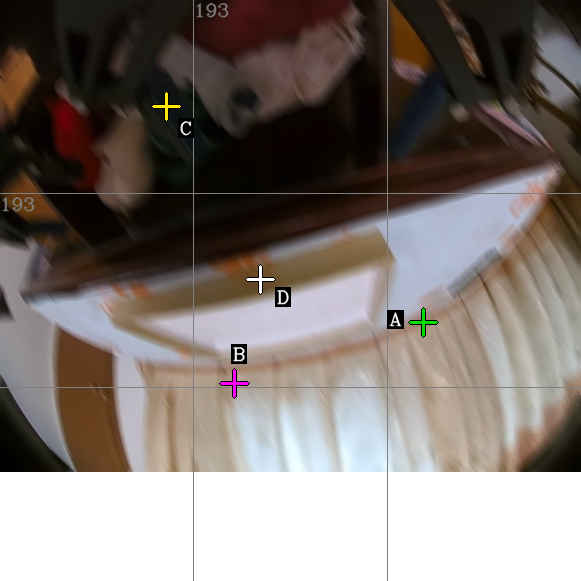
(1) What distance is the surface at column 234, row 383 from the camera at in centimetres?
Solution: Approx. 54.7 cm
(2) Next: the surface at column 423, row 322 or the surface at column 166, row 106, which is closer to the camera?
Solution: The surface at column 166, row 106
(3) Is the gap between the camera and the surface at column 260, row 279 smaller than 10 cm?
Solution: No
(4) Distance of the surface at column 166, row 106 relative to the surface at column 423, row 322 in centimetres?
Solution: Approx. 75.9 cm
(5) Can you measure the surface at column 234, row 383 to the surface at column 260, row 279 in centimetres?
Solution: Approx. 62.5 cm
